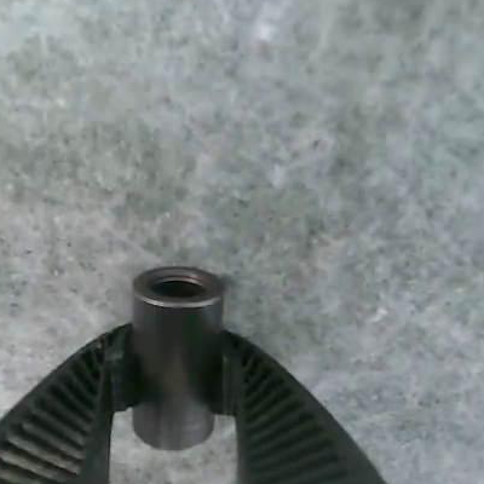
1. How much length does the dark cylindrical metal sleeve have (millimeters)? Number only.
39
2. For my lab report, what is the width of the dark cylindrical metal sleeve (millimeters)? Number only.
17
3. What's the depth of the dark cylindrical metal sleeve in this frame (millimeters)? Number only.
106
